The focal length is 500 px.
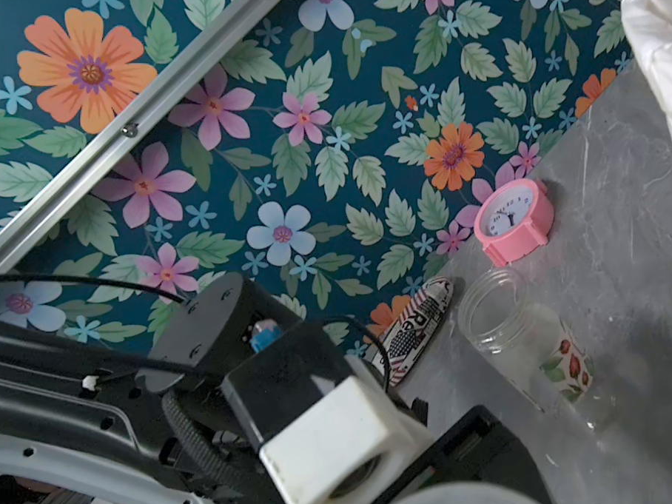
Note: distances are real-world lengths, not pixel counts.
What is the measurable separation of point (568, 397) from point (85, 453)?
32.9cm

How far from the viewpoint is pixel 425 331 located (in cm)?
65.0

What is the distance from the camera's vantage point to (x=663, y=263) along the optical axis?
0.44 meters

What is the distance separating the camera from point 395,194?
76.4 cm

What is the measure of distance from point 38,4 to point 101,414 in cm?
45.4

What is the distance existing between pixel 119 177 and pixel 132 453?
43.4cm

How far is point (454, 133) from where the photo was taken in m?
0.75

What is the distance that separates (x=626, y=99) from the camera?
2.114 feet

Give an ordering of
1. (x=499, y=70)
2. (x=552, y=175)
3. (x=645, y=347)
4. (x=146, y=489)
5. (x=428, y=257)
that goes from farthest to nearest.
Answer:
(x=428, y=257) → (x=499, y=70) → (x=552, y=175) → (x=645, y=347) → (x=146, y=489)

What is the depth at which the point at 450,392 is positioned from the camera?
573 millimetres

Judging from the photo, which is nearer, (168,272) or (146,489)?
(146,489)

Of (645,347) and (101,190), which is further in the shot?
(101,190)

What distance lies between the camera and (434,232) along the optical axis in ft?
2.62

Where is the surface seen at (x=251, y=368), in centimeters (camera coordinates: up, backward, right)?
(-3.4, -16.6, -2.4)

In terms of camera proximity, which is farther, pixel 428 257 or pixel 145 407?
pixel 428 257

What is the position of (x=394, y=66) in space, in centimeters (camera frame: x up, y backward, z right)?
(24.0, -70.4, 8.5)

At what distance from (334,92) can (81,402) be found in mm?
484

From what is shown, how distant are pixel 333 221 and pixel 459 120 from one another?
23.6 centimetres

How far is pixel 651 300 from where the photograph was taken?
0.43 meters

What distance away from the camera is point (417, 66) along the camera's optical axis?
708mm

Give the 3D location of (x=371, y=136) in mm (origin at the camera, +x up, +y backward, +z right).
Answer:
(154, -729, 56)

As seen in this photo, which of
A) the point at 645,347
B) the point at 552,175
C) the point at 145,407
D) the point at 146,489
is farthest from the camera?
the point at 552,175

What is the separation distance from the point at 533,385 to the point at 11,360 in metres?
0.33
